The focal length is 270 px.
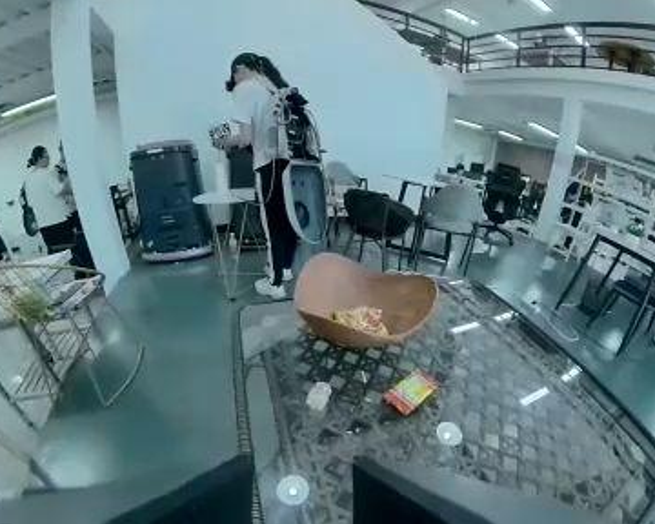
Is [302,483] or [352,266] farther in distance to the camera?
[352,266]

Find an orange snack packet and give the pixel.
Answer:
(359,322)

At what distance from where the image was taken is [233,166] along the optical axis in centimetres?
246.8

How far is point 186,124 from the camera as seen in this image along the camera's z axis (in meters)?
2.60

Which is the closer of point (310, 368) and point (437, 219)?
point (310, 368)

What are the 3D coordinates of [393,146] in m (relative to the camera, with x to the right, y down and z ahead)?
(0.863, -1.523, 3.579)

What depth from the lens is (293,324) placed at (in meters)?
0.50

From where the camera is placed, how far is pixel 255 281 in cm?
207.5

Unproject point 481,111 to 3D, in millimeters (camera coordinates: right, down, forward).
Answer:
(3102, -3165, 5166)

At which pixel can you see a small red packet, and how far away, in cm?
[410,393], 34.4 cm

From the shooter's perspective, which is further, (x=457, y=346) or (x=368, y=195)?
(x=368, y=195)

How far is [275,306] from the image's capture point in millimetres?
551

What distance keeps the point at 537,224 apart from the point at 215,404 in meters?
5.19

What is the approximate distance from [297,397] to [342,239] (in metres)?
2.80

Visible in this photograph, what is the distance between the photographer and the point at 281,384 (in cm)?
36.9

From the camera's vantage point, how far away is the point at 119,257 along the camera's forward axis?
2.07m

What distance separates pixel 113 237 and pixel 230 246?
3.410 feet

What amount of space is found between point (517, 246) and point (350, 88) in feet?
10.00

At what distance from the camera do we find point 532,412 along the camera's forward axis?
0.33 m
